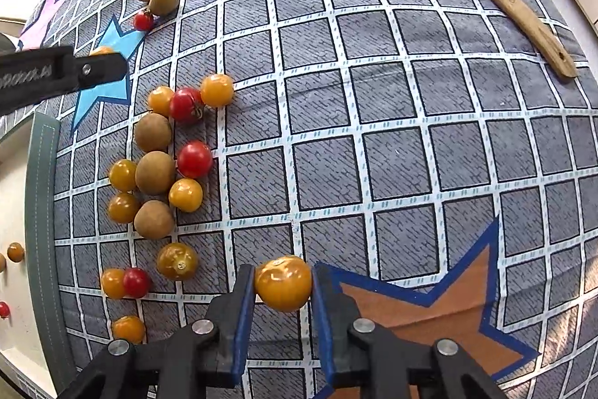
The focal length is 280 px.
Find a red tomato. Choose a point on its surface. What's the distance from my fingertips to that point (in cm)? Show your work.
Where the fingertips would meet: at (283, 279), depth ~ 12.9 cm
Red tomato: at (195, 156), depth ~ 15.3 cm
Ahead = object depth - fingertip depth = 15.3 - 12.9 = 2.4 cm
Right of the fingertips ~ -5.0 cm
Down from the fingertips ~ -6.3 cm
Total distance = sqrt(ahead**2 + right**2 + down**2) = sqrt(2.4**2 + (-5.0)**2 + (-6.3)**2) = 8.4 cm
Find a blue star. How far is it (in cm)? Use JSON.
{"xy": [117, 92], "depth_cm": 19.7}
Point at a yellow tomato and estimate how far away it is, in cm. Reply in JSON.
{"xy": [281, 279], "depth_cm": 10.8}
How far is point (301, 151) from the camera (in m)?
0.155
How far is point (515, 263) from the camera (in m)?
0.120
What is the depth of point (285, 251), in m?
0.153
